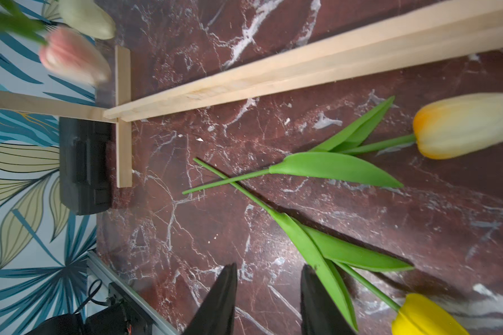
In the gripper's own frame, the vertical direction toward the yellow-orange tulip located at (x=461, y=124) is up.
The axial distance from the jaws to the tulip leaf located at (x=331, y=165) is 7.7cm.
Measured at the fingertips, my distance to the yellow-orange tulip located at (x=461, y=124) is 12.9cm.
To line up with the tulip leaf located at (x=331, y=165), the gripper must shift right.
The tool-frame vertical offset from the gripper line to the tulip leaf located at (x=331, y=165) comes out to 1.9cm up.
